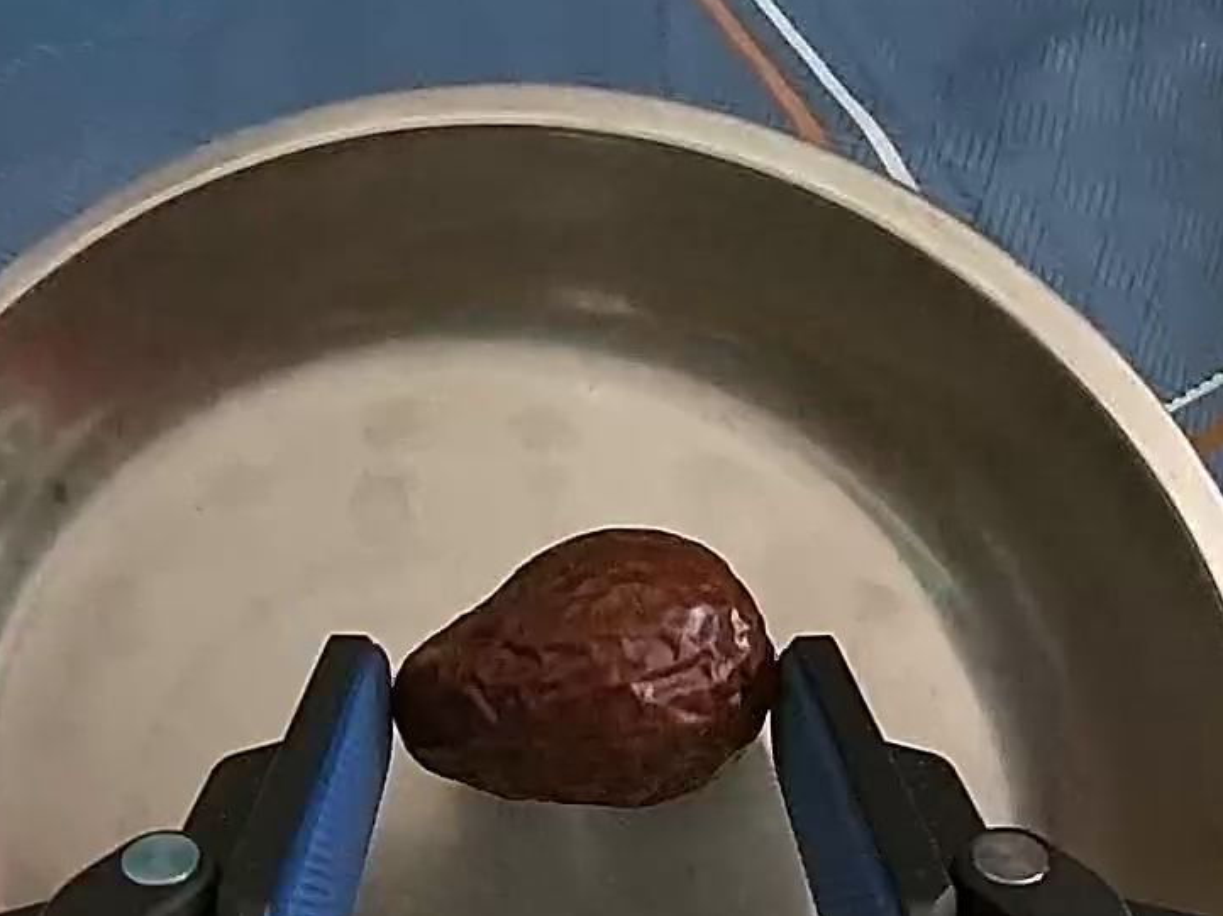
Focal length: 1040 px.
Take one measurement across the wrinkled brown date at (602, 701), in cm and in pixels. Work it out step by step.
True span ~ 3.1 cm
Edges: (508, 580), (676, 796)
Span in pixels = sqrt((676 - 508)**2 + (796 - 580)**2) = 274 px
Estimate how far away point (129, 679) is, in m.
0.158
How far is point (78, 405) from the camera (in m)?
0.161
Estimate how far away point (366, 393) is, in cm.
16.7
